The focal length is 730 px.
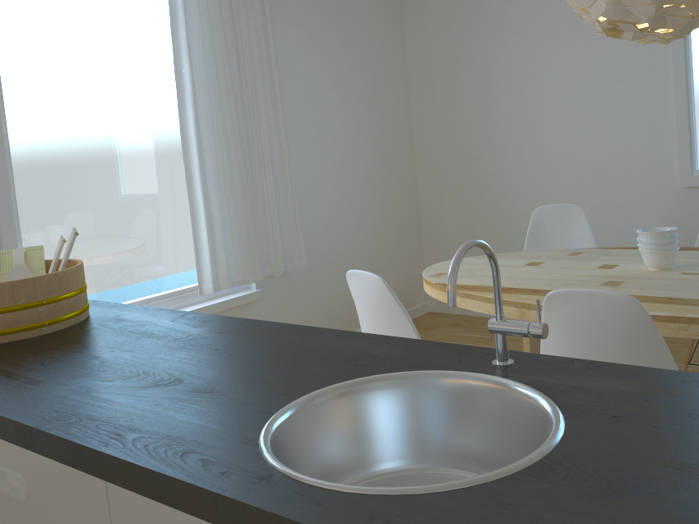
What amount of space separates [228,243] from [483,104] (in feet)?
6.98

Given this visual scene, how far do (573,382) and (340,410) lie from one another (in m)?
0.35

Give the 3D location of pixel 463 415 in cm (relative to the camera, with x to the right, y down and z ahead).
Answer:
(18, 24, 115)

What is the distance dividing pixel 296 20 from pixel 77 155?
1.66 m

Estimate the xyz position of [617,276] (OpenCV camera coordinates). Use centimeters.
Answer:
(103, 6, 278)

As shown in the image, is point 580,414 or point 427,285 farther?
point 427,285

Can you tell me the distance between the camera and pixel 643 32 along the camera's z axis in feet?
8.06

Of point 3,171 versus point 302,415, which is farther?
point 3,171

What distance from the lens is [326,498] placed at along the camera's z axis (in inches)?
32.0

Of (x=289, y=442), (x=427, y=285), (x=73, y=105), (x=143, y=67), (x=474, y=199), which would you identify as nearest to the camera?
(x=289, y=442)

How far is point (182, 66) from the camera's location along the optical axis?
3702 millimetres

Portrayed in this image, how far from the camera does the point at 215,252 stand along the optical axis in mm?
3889

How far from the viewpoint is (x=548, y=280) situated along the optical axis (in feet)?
9.33

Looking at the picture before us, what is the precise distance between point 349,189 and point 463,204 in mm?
909

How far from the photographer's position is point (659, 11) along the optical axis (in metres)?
2.35

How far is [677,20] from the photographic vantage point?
2397 mm

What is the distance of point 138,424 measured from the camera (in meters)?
1.09

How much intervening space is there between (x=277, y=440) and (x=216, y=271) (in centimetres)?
294

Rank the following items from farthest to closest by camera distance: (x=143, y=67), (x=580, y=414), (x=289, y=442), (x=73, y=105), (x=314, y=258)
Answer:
(x=314, y=258) → (x=143, y=67) → (x=73, y=105) → (x=289, y=442) → (x=580, y=414)

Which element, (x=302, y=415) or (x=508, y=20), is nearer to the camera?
(x=302, y=415)

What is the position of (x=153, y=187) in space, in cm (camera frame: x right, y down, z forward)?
(-101, -39, 376)

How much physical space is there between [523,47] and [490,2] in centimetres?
40

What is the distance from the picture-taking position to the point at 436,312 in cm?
553
